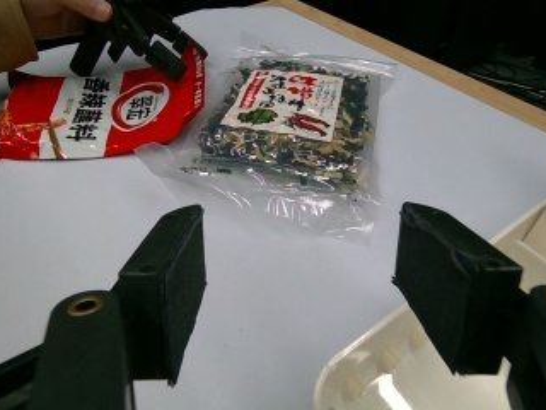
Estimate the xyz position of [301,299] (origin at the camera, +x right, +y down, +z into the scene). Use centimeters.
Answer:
(1.8, 6.2, 24.2)

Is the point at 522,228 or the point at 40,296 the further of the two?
the point at 40,296

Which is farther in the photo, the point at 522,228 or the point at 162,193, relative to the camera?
the point at 162,193

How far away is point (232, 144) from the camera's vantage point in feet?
1.058

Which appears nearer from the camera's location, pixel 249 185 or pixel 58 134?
pixel 249 185

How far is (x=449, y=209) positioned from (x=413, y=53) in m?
0.302

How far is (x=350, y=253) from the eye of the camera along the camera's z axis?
0.873 feet

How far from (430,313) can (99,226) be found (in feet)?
0.865

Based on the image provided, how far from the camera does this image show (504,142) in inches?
13.86

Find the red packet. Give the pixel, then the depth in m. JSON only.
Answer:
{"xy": [98, 103], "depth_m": 0.393}

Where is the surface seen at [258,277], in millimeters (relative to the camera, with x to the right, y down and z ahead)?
(-10, 49, 253)

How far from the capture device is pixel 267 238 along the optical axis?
10.87 inches

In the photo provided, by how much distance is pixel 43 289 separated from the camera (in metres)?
0.247

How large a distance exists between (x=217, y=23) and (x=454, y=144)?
0.387m

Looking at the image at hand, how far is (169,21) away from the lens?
42.3 centimetres

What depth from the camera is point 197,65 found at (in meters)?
0.412

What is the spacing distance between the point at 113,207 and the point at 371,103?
0.859ft

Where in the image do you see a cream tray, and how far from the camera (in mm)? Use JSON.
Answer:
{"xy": [371, 359], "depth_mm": 187}

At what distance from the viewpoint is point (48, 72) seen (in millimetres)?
447
